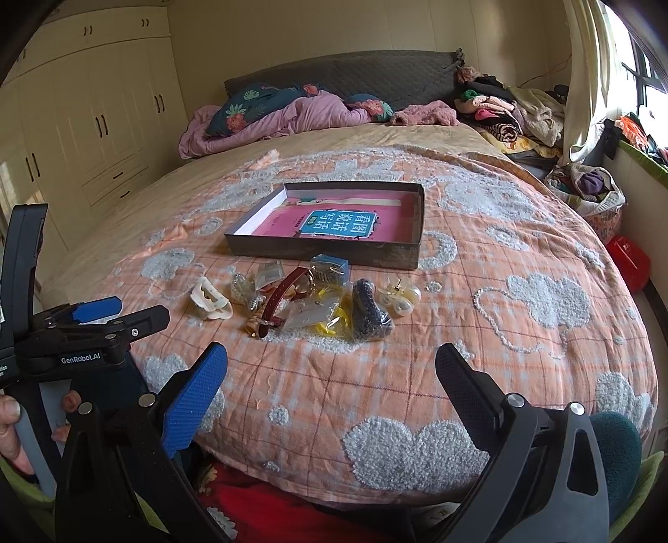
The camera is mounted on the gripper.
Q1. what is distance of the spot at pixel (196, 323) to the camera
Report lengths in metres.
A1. 0.309

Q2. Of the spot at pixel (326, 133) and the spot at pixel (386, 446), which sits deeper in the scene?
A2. spot at pixel (326, 133)

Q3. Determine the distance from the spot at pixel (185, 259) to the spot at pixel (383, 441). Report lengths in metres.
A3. 0.434

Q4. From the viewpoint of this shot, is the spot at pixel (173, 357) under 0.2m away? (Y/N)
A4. N

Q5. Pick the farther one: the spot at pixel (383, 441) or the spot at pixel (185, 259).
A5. spot at pixel (185, 259)

